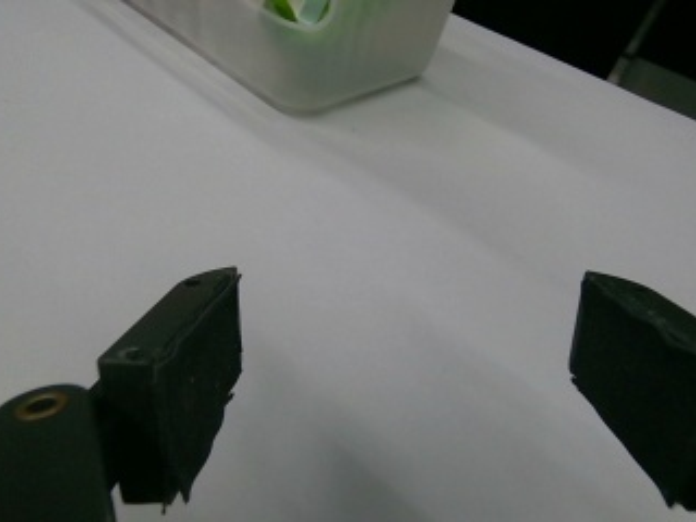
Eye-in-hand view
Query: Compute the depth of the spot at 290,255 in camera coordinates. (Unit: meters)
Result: 0.189
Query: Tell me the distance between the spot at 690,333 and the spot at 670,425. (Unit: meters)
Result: 0.014
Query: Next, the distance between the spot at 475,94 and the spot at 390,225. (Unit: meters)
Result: 0.163
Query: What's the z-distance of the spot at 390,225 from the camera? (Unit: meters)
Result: 0.211
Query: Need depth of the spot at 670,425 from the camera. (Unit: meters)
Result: 0.069
